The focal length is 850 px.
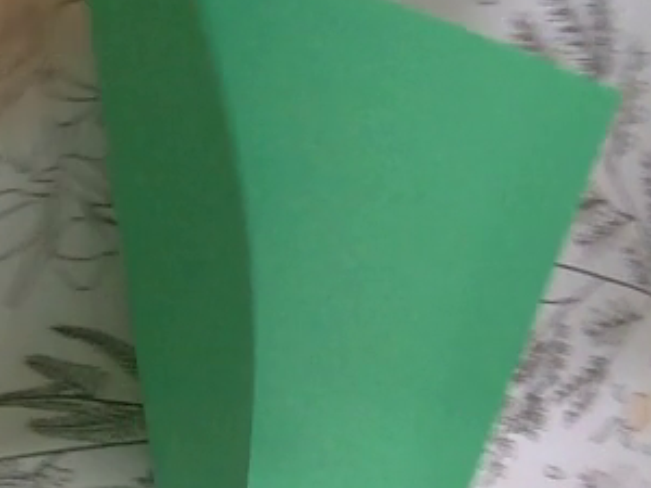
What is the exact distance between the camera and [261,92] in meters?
0.100

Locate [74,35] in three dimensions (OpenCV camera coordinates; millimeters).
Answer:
(-32, -27, 109)

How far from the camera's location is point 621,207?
18.3 centimetres

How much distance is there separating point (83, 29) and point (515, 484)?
124 millimetres

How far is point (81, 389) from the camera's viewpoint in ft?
0.378

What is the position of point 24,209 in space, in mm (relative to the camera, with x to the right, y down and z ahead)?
(-39, -5, 107)

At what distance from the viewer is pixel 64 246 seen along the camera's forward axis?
0.111 m

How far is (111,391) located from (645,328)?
0.415ft

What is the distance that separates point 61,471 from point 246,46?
0.064 meters

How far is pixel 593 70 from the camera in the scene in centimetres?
17.1

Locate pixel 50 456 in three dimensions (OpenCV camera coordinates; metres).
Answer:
(-0.039, 0.030, 0.114)

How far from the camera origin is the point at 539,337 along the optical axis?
173mm

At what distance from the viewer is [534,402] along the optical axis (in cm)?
17.6

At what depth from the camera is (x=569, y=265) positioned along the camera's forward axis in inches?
6.93

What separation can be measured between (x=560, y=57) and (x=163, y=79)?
97 millimetres

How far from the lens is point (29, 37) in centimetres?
10.5
